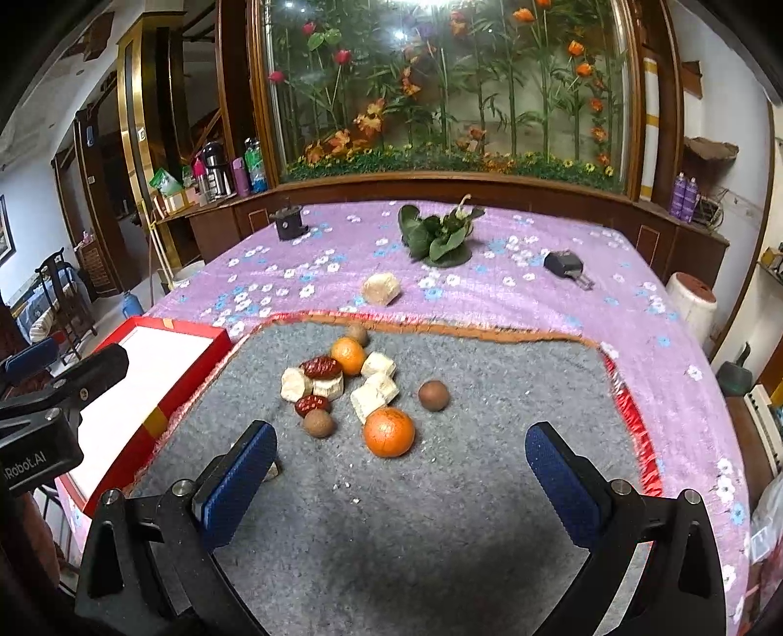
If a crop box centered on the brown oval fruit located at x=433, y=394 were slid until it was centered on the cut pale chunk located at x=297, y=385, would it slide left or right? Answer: left
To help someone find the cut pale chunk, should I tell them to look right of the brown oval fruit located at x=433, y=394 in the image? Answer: no
